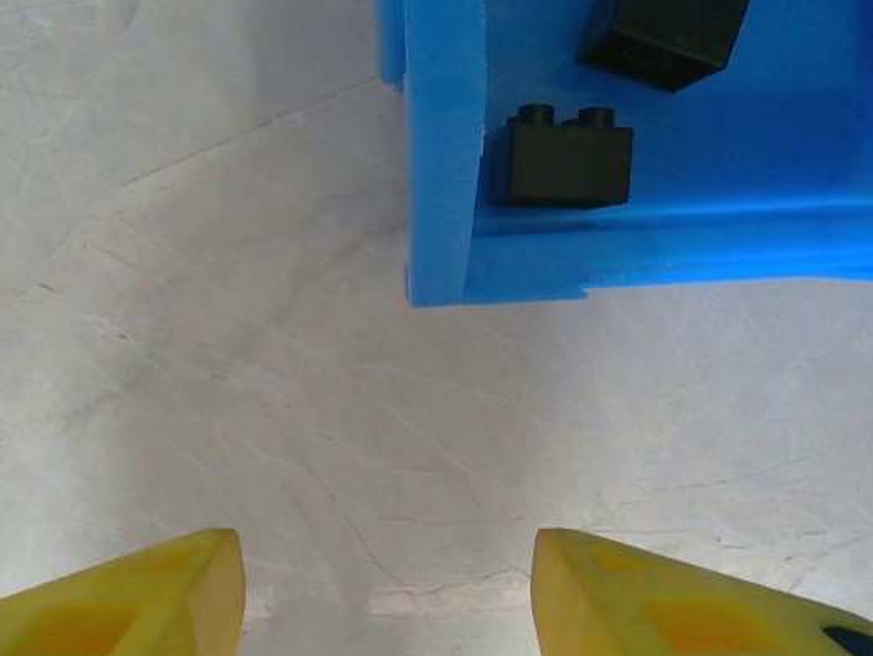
At what distance from the camera does the black lego cube at (x=664, y=22) appear? Report lengths in centimeters. About 16.4 cm from the camera.
At what distance from the camera does the blue bin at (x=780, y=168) appear? Report lengths in centimeters. About 19.8 cm from the camera.
Which side of the fingers is the black lego cube at (x=664, y=22) on, and how far over? Report lengths in centimeters. Maybe 7.1 cm to the right.
Does the blue bin appear on the right-hand side relative to the gripper? Return a boolean. true
